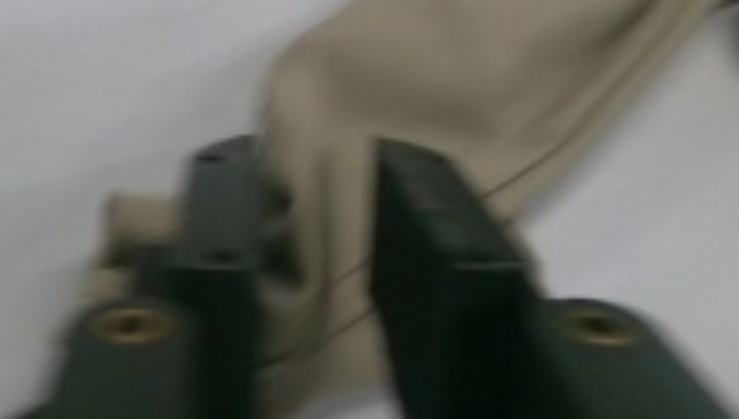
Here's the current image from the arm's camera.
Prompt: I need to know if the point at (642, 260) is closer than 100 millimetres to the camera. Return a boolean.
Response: False

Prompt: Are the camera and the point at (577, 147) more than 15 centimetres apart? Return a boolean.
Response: True

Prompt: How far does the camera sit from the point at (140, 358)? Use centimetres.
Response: About 7 centimetres.

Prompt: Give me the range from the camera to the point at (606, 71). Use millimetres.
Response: The camera is 206 millimetres from the point at (606, 71).

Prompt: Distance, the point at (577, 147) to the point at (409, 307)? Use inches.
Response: Straight line: 5 inches.

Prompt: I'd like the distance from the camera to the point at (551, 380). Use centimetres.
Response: 7 centimetres, roughly.

